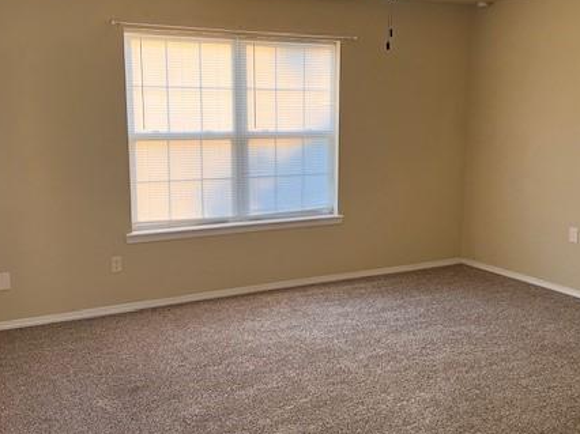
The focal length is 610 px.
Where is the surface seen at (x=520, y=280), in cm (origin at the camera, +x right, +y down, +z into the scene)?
(192, 53, 502)

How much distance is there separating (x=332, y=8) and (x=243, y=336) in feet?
8.62

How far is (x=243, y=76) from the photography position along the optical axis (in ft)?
14.9

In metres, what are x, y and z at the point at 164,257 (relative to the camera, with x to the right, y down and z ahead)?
(-0.91, 0.29, 4.47)

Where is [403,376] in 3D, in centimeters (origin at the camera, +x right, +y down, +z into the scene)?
(61, 85, 325)

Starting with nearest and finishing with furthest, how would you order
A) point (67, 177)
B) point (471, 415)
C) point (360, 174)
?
point (471, 415)
point (67, 177)
point (360, 174)

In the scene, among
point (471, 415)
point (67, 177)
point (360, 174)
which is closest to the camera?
point (471, 415)

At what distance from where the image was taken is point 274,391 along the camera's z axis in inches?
122

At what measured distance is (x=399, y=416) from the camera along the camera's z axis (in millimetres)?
2821

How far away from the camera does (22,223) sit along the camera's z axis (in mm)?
4017

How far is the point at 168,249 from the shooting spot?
4473 millimetres

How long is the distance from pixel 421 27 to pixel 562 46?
1.16 m

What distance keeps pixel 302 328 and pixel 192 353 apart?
2.47ft

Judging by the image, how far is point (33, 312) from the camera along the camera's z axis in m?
4.12

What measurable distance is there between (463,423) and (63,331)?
2.56 meters

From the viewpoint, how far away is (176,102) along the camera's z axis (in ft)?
14.3

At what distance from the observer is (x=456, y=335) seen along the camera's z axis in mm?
3817

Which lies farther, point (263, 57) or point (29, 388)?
point (263, 57)

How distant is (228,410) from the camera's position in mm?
2910

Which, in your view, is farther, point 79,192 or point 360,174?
point 360,174

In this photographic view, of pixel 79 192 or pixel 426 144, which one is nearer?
pixel 79 192

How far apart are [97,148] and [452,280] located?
9.79ft

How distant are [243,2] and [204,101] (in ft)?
2.56
